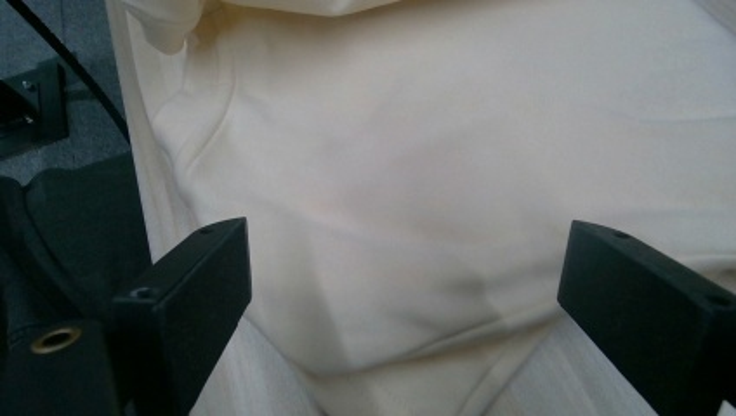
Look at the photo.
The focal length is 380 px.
(1) Along the viewing direction, how far away is the spot at (x=584, y=87) in mm?
Solution: 173
(2) For the spot at (x=131, y=245) and the spot at (x=346, y=271), which is farther from the camera?
Solution: spot at (x=131, y=245)
(3) Can you see whether the spot at (x=624, y=304) or the spot at (x=299, y=175) is farther from the camera?
Solution: spot at (x=299, y=175)
(4) closer one? the spot at (x=492, y=344) / the spot at (x=63, y=68)
Solution: spot at (x=492, y=344)
(5) How far from the spot at (x=131, y=245) is the spot at (x=492, y=344) in mm?
Solution: 288
